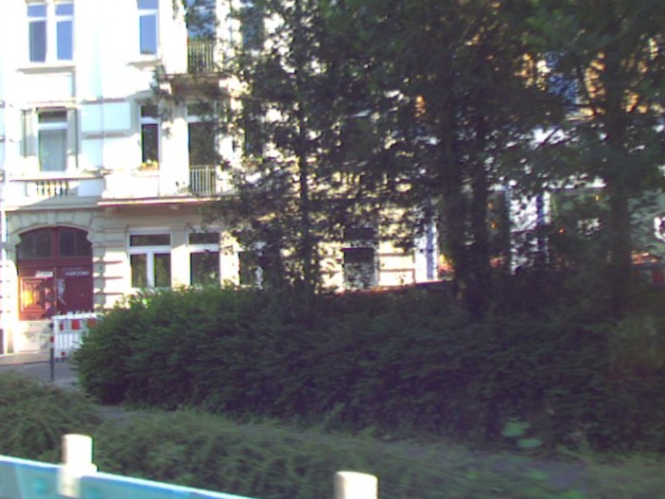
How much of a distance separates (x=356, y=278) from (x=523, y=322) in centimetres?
286

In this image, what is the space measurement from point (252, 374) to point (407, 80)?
13.0ft

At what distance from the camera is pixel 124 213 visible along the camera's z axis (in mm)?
28325

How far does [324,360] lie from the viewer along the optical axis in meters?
10.6

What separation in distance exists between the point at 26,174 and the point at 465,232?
21.2 metres

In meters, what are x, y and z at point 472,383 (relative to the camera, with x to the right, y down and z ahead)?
(1.39, 1.31, 9.53)

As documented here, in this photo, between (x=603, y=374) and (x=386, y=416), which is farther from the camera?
(x=386, y=416)

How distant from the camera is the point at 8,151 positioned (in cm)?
2868

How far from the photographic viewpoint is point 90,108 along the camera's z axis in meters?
28.7

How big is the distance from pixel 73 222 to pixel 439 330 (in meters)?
20.8

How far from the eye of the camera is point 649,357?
8.47m

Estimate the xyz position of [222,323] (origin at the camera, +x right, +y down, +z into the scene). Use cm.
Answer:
(-136, 89, 1154)

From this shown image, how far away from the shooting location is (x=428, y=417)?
32.0ft

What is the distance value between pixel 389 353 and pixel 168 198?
1856cm

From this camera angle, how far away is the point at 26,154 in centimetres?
2865

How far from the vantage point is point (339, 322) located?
11051 mm

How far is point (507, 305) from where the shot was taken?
10.3 meters

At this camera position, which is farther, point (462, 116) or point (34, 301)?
point (34, 301)

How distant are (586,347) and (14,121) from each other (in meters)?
23.6

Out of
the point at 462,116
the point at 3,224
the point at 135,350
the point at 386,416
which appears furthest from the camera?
the point at 3,224

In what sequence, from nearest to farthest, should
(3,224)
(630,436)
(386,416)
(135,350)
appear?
(630,436) < (386,416) < (135,350) < (3,224)

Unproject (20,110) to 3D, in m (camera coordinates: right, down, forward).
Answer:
(-9.65, -4.18, 28.69)

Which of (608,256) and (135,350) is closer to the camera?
(608,256)
